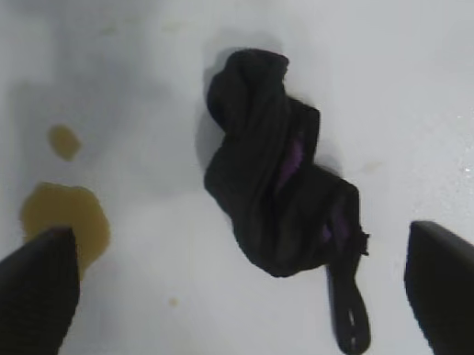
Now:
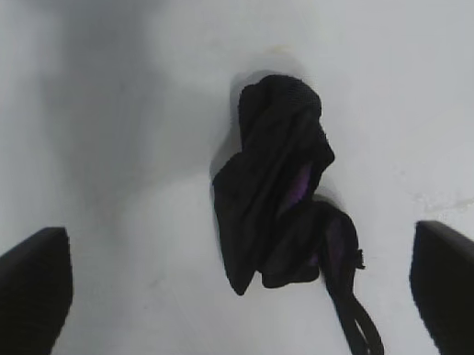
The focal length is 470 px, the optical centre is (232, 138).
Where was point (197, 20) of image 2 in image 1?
[86, 8]
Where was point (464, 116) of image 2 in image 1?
[360, 77]
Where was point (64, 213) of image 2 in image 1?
out of view
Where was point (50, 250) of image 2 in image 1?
on the gripper
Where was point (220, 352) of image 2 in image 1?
[150, 345]
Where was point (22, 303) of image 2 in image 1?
on the gripper
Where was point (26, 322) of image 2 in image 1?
on the gripper
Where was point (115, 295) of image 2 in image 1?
hidden
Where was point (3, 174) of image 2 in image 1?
out of view
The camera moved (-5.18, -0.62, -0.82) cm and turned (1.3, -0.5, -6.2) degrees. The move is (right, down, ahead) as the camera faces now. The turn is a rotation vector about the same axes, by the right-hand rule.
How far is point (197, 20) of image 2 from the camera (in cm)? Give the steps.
Match in image 1: (86, 8)
Lens distortion: small
Corrected for the turn = (86, 8) rotated by (-1.3, 0.5, 6.2) degrees = (106, 5)
Disparity in x = 106 - 197 = -91 px
Pixels from centre = 106 - 232 = -126 px
Depth = (focal length * move right - pixels from centre * move ahead) / disparity = (470 * (-5.18) - (-126) * (-0.82)) / (-91) = (-2434.6 - 103.32) / (-91) = -2537.92 / (-91) = 27.9 cm
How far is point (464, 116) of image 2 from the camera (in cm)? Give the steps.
Match in image 1: (360, 77)
Lens distortion: small
Corrected for the turn = (360, 77) rotated by (-1.3, 0.5, 6.2) degrees = (369, 102)
Disparity in x = 369 - 464 = -95 px
Pixels from centre = 369 - 232 = 137 px
Depth = (focal length * move right - pixels from centre * move ahead) / disparity = (470 * (-5.18) - 137 * (-0.82)) / (-95) = (-2434.6 - (-112.34)) / (-95) = -2322.26 / (-95) = 24.4 cm
